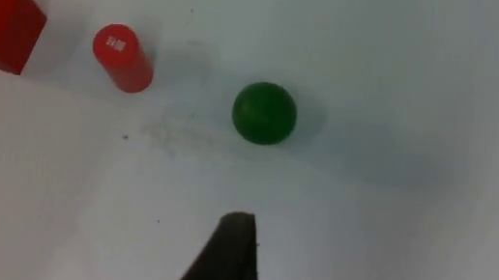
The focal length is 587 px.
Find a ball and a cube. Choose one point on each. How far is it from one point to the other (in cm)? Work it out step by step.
Ball: at (264, 114), depth ≈ 39.0 cm
Cube: at (3, 23), depth ≈ 38.7 cm
Difference across the image ≈ 18.0 cm
Depth difference = 39.0 − 38.7 = 0.3 cm
Total distance = √(difference across the image² + depth difference²) = √(18.0² + 0.3²) = 18.0 cm
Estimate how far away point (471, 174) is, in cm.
42.2
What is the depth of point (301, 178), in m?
0.414
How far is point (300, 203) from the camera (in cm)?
40.8
